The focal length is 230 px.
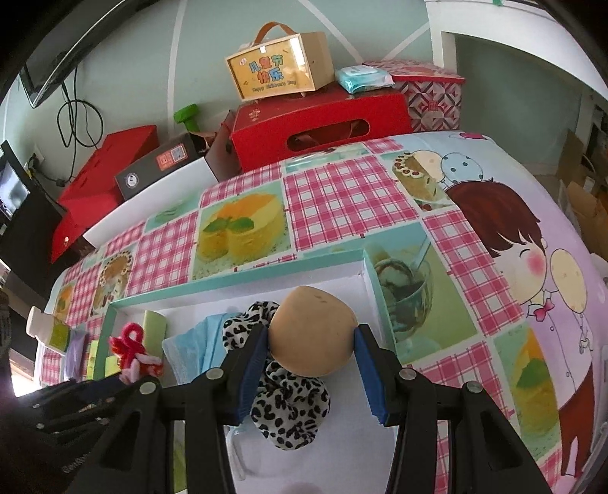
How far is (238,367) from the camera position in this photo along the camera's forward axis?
8.1 cm

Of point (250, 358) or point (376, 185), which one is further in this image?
point (376, 185)

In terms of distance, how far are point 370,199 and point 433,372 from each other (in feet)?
0.558

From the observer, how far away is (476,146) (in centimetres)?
23.5

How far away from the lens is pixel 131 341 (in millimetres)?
135

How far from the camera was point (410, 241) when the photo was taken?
187 mm

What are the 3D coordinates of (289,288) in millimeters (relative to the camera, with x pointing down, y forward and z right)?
(17, 185, -15)

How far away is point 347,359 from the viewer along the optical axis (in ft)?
0.380

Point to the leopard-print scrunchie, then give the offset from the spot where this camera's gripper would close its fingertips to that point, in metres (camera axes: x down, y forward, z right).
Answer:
(289, 410), offset (0.035, -0.029, -0.010)

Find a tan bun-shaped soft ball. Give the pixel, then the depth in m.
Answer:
(312,334), 0.111 m

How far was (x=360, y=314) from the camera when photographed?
0.523 feet

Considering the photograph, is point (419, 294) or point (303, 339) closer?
point (303, 339)

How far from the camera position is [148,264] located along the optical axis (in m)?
0.260

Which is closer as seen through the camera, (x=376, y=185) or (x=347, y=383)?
(x=347, y=383)

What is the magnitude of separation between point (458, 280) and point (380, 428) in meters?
0.123

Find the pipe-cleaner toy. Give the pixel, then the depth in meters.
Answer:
[133,352], 0.132 meters

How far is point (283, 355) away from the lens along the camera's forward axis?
11.2cm

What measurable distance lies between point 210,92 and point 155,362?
0.627m

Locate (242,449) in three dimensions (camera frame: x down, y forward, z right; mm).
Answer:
(127, 122, -46)

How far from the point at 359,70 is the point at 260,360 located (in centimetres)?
49.7
